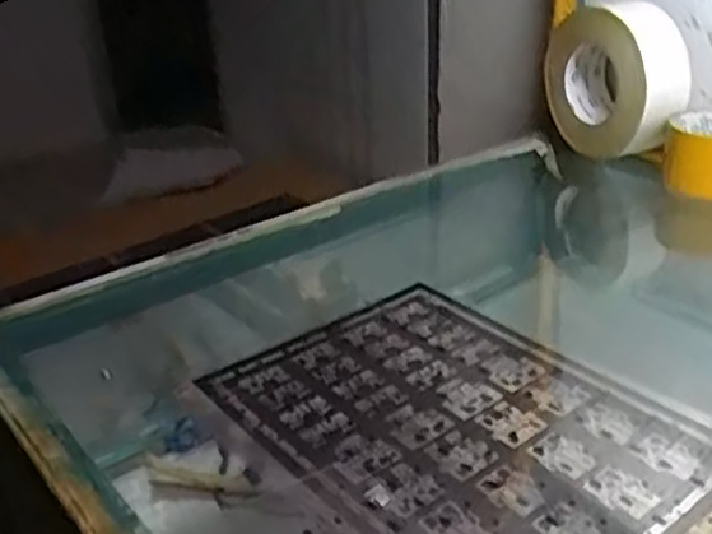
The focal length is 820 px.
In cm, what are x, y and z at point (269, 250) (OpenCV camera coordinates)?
(-7.2, -1.4, 68.1)

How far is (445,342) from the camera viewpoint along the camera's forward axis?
508 mm

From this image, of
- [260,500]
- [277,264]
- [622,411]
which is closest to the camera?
[622,411]

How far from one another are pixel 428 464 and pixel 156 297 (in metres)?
0.286

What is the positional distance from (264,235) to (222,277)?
4.8cm

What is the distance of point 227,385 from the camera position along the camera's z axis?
482mm

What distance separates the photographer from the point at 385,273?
2.772 feet

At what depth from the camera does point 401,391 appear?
0.466 m

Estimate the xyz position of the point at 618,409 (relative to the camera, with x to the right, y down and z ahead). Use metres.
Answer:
(0.141, 0.076, 0.439)

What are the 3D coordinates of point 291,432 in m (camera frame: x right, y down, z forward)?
(-0.035, 0.088, 0.439)

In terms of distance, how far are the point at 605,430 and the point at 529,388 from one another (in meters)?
0.050

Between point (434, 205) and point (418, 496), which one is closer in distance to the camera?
point (418, 496)

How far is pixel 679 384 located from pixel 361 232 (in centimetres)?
40.4

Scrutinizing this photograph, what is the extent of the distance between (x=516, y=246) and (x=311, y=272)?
0.899ft

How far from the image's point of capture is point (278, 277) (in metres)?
0.732

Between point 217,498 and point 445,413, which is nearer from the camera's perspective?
point 445,413

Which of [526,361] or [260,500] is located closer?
[526,361]

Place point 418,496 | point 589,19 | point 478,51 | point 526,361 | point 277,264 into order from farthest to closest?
point 478,51 → point 589,19 → point 277,264 → point 526,361 → point 418,496

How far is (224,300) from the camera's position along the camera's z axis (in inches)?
27.45

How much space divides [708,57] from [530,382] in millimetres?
430

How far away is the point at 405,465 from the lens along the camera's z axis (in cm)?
40.8

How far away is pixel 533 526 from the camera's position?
36.9 centimetres

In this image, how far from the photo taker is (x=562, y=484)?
0.394 meters
